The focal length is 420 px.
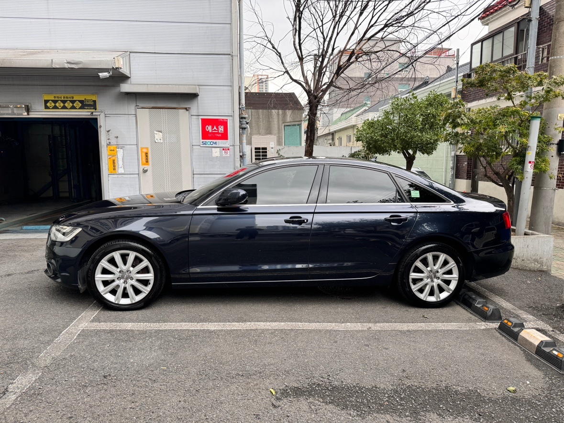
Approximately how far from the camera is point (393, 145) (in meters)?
12.2

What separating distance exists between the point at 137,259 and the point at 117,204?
33.1 inches

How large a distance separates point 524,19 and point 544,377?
1247 centimetres

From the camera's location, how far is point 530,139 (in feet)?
19.4

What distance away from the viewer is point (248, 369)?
3.19 meters

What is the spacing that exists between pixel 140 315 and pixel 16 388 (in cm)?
143

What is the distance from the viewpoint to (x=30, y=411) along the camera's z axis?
2.62 meters

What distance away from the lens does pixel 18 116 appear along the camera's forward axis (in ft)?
31.1

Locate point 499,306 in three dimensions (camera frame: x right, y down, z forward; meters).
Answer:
(2.42, 1.06, 4.69)

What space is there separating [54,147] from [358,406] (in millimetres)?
15552

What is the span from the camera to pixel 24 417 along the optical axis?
8.42ft

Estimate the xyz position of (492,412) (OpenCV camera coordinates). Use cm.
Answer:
(136, 130, 272)

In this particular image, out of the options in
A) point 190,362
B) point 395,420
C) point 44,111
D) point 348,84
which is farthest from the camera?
point 348,84

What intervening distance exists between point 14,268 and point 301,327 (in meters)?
4.44

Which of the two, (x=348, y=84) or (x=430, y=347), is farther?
(x=348, y=84)

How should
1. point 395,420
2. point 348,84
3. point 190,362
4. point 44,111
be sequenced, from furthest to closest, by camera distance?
point 348,84 > point 44,111 > point 190,362 > point 395,420

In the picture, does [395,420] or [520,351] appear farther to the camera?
[520,351]

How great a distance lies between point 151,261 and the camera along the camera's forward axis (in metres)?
4.29

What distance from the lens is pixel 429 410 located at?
2740 millimetres

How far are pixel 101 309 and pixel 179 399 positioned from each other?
199cm

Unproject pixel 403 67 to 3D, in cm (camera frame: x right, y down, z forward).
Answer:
(304, -358, 1048)

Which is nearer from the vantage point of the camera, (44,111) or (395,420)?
(395,420)

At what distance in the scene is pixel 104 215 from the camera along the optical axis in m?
4.30
